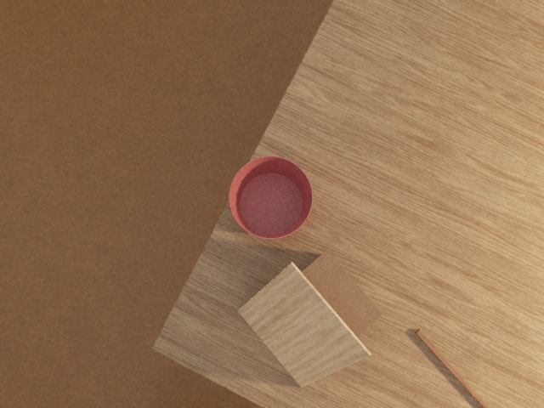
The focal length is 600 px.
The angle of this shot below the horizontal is 82 degrees.
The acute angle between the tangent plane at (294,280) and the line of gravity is 30 degrees.
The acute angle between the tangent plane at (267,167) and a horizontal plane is 80 degrees.
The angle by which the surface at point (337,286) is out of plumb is 90 degrees.
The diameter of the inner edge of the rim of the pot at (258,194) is 125 mm.
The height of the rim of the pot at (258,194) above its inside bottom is 73 mm.
